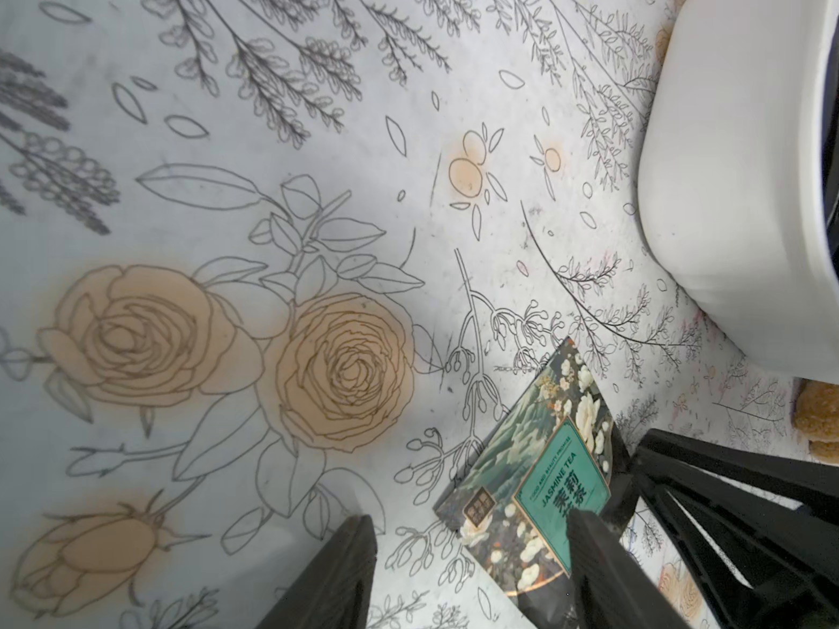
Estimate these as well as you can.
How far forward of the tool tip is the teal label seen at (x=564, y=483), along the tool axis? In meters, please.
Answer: About 0.043 meters.
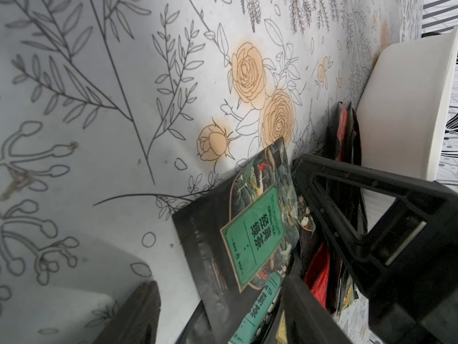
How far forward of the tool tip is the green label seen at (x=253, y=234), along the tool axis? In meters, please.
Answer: About 0.042 meters.
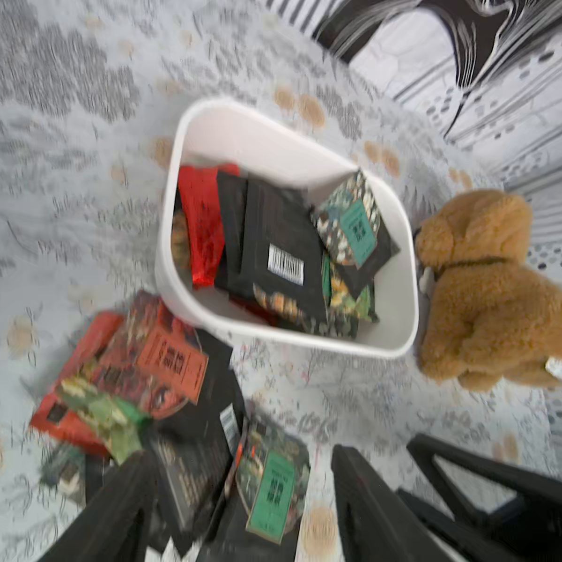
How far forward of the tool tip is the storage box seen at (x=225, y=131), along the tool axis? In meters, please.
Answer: About 0.216 meters.
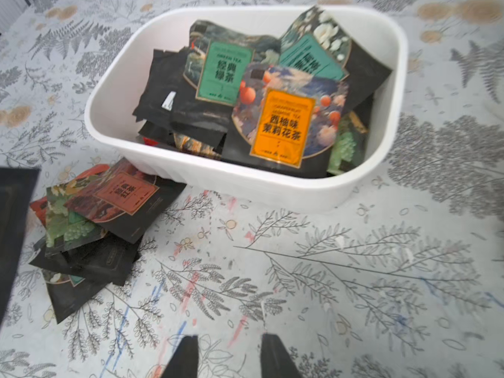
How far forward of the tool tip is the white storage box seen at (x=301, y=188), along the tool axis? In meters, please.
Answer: About 0.074 meters.
